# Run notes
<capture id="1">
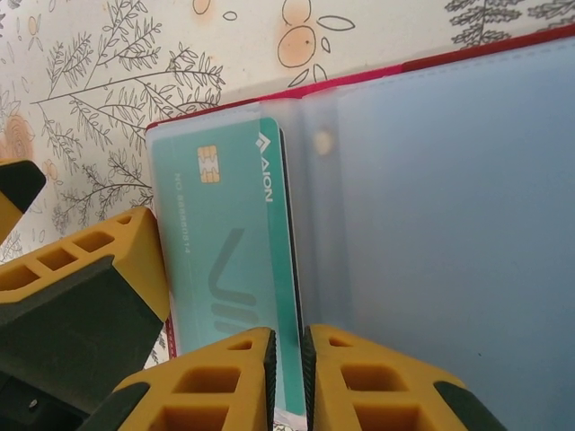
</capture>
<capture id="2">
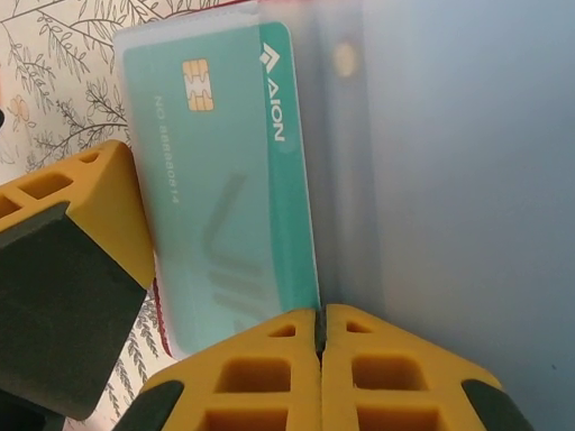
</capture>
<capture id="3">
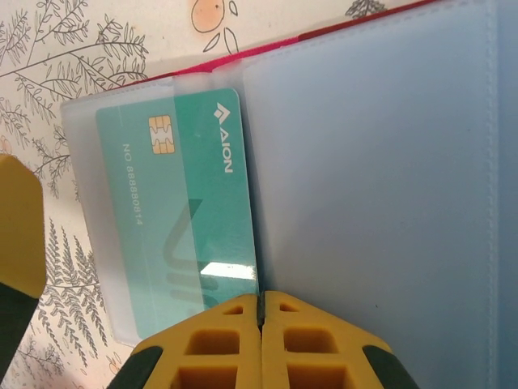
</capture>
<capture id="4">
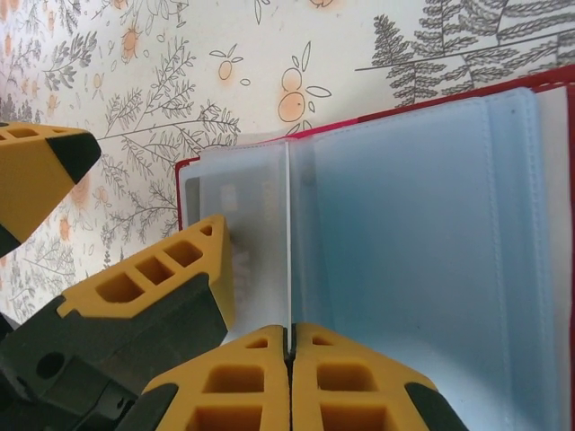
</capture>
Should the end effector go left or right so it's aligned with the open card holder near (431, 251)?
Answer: The open card holder near (431, 251)? right.
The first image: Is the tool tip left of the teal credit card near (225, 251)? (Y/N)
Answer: N.
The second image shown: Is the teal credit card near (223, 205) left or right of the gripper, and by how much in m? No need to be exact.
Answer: Maybe 0.02 metres left.
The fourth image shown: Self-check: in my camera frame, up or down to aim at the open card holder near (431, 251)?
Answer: Up, in its own frame.
